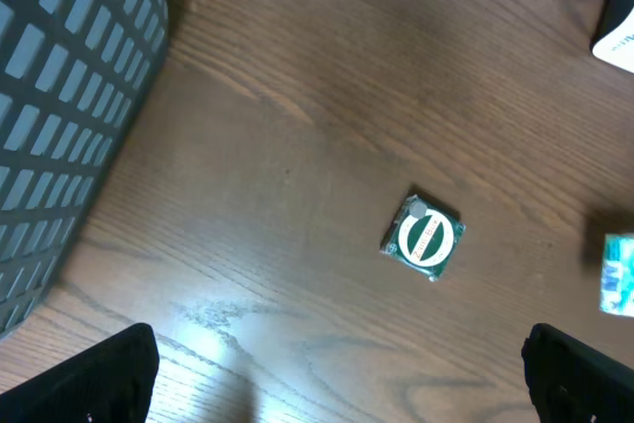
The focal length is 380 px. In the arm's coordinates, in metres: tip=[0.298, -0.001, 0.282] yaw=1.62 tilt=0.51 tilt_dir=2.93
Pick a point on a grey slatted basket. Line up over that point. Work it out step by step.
Grey slatted basket: at (61, 58)
Spot straight below the gripper: (295, 255)
Gap right in the picture ≈ -0.137 m
Gap up in the picture ≈ 0.122 m
Picture right, in the arm's axes = (cos(yaw), sin(yaw)) = (cos(1.62), sin(1.62)) = (-0.049, 0.999)
Picture up, in the arm's axes = (-sin(yaw), cos(yaw)) = (-0.999, -0.049)
Move = gap right × picture right + gap up × picture up = -0.137 × (-0.049, 0.999) + 0.122 × (-0.999, -0.049) = (-0.115, -0.143) m
Target = tip + move = (0.298, -0.001) + (-0.115, -0.143) = (0.183, -0.144) m
Length of the move = √((-0.115)² + (-0.143)²) = 0.184 m
Already lined up (within 0.02 m)? 0.184 ≥ 0.02, so no
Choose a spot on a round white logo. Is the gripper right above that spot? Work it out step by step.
Round white logo: at (413, 256)
Spot straight below the gripper: (295, 255)
Gap right in the picture ≈ 0.115 m
Gap up in the picture ≈ 0.001 m
Picture right, in the arm's axes = (cos(yaw), sin(yaw)) = (cos(1.62), sin(1.62)) = (-0.049, 0.999)
Picture up, in the arm's axes = (-sin(yaw), cos(yaw)) = (-0.999, -0.049)
Move = gap right × picture right + gap up × picture up = 0.115 × (-0.049, 0.999) + 0.001 × (-0.999, -0.049) = (-0.007, 0.115) m
Target = tip + move = (0.298, -0.001) + (-0.007, 0.115) = (0.291, 0.114) m
Length of the move = √((-0.007)² + 0.115²) = 0.115 m
Lined up (within 0.02 m)? 0.115 ≥ 0.02, so no
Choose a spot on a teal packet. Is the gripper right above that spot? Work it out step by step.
Teal packet: at (633, 299)
Spot straight below the gripper: (295, 255)
Gap right in the picture ≈ 0.330 m
Gap up in the picture ≈ -0.037 m
Picture right, in the arm's axes = (cos(yaw), sin(yaw)) = (cos(1.62), sin(1.62)) = (-0.049, 0.999)
Picture up, in the arm's axes = (-sin(yaw), cos(yaw)) = (-0.999, -0.049)
Move = gap right × picture right + gap up × picture up = 0.330 × (-0.049, 0.999) + (-0.037) × (-0.999, -0.049) = (0.021, 0.331) m
Target = tip + move = (0.298, -0.001) + (0.021, 0.331) = (0.319, 0.330) m
Length of the move = √(0.021² + 0.331²) = 0.332 m
Lined up (within 0.02 m)? 0.332 ≥ 0.02, so no
